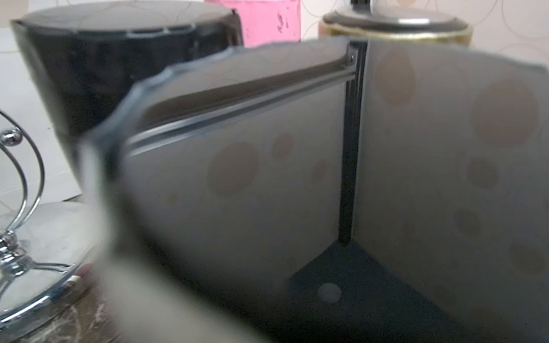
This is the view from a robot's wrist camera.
how far away is the spot at pixel x=246, y=9 from the camera in this shot
(Unit: meters) A rough figure will do. Reply in plain English. As far as I can tell, the spot at pixel x=246, y=9 is 0.17 m from the camera.
At what distance from the camera does the spot at pixel x=499, y=21 appear? (Unit: meters) A rough figure will do. Reply in plain English. Along the camera's viewing axis, the spot at pixel x=499, y=21 is 0.40 m out.
What's the 3D distance the spot at pixel x=482, y=3 to the spot at pixel x=532, y=8? (Unit: meters) A rough figure will do. Reply in plain English. The actual distance between the spot at pixel x=482, y=3 and the spot at pixel x=532, y=8 is close to 0.07 m.
